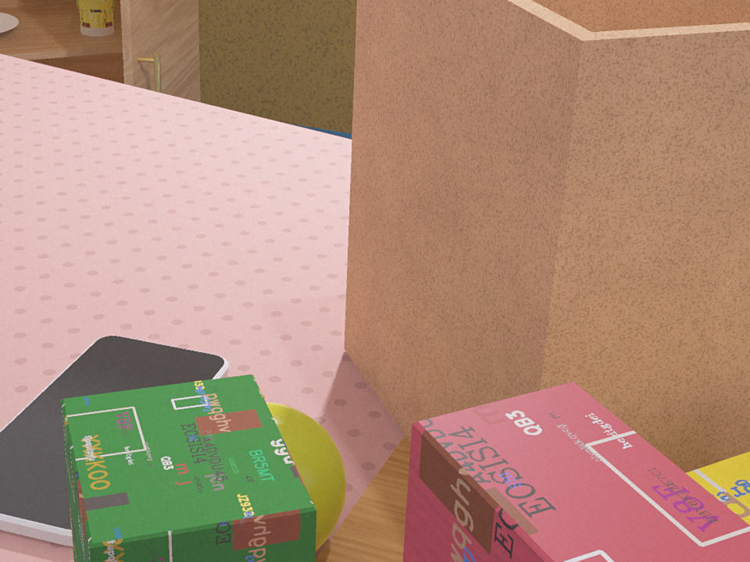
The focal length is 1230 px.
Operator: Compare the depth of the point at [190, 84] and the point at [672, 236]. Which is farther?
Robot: The point at [190, 84].
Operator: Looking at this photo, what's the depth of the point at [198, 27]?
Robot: 2228 mm.
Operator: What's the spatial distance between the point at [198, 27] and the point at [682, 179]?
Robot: 1906 mm.
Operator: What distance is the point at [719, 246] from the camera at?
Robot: 439 mm.
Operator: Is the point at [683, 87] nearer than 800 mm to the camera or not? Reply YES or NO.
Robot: YES.
